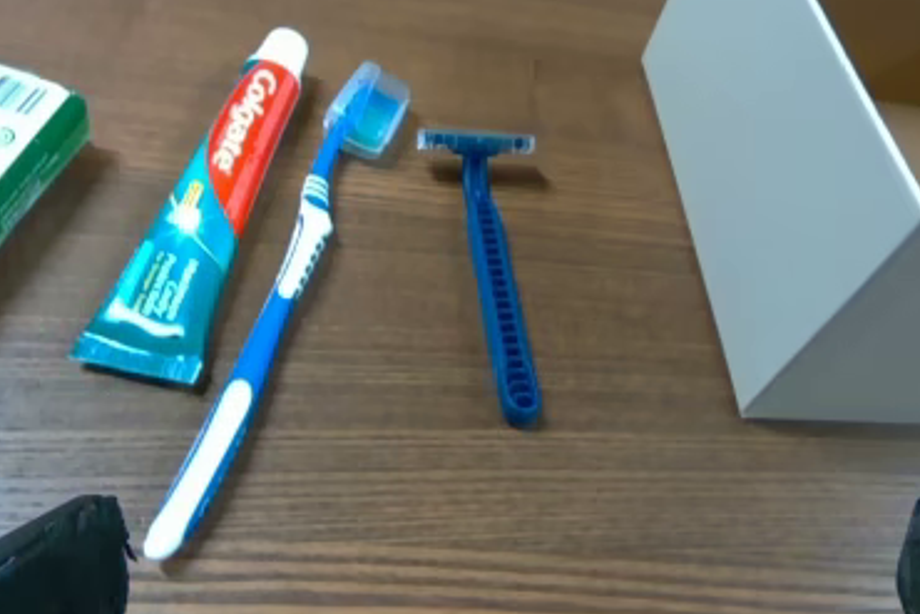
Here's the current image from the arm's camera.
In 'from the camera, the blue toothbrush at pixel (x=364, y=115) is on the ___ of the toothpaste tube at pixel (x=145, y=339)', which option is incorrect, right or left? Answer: left
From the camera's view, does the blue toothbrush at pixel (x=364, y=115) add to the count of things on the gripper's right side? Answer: no
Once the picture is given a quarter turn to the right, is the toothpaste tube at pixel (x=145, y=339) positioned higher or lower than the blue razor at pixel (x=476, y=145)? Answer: higher
